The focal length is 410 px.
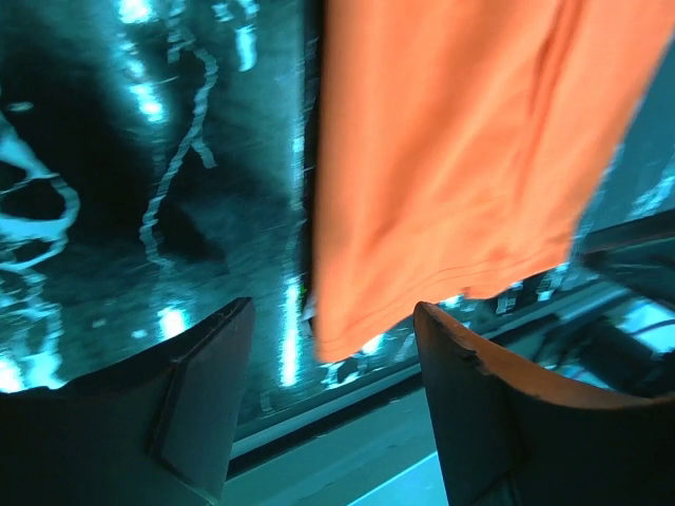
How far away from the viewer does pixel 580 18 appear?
7.02 inches

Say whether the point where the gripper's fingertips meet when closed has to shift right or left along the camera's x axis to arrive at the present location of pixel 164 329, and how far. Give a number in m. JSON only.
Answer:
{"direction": "left", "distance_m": 0.065}

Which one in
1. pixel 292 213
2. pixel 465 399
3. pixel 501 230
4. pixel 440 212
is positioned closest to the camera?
pixel 465 399

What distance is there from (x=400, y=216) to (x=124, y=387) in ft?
0.439

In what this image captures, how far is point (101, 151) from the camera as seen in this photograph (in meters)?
0.114

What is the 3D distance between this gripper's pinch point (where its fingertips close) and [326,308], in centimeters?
3.5

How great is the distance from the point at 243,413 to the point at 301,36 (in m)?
0.174

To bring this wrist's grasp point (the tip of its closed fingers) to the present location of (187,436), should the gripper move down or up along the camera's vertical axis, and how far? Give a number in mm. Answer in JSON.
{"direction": "down", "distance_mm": 18}

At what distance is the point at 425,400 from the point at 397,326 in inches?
4.45

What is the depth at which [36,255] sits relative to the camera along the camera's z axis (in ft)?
0.388

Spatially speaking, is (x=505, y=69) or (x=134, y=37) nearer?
(x=134, y=37)

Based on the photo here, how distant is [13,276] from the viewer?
0.118 meters

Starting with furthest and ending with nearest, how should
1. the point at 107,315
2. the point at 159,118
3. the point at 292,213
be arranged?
the point at 292,213 → the point at 107,315 → the point at 159,118

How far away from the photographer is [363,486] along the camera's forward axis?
34.7 centimetres

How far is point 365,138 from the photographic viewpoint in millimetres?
153

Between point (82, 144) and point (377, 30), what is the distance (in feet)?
0.317

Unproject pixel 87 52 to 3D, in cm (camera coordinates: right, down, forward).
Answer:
(-6.2, -5.1, 10.1)

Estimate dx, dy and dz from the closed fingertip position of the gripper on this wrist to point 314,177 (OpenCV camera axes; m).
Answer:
(-0.007, -0.050, 0.009)

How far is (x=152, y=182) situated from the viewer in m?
0.126

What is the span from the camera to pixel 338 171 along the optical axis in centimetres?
15.4

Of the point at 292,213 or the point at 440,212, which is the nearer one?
the point at 292,213

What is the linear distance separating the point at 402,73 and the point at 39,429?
0.477 feet

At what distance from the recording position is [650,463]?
0.043m

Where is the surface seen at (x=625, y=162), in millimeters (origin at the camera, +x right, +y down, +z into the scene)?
(216, -71, 307)

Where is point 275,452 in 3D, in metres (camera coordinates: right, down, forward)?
(-0.039, 0.120, 0.249)

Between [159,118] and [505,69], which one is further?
[505,69]

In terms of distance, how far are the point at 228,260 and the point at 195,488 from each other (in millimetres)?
83
